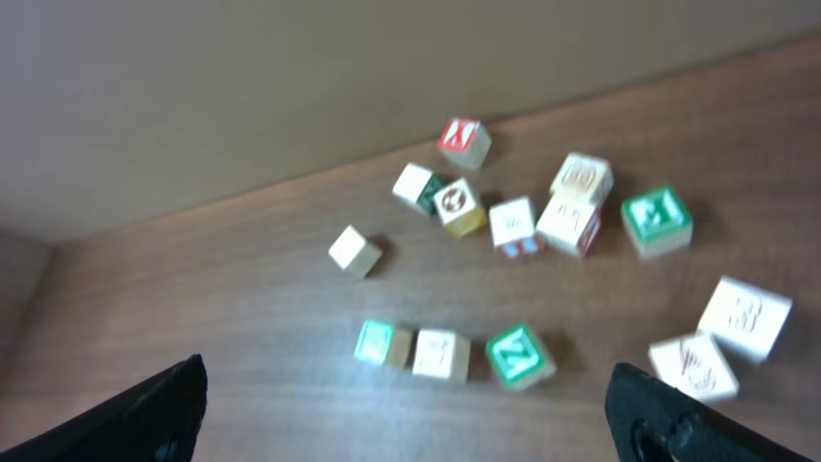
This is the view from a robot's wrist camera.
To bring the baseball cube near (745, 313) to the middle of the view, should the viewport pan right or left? Right
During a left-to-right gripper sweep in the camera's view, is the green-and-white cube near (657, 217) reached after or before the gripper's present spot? After
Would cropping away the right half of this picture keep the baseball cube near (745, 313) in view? No
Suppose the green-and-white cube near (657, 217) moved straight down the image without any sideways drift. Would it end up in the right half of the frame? Yes
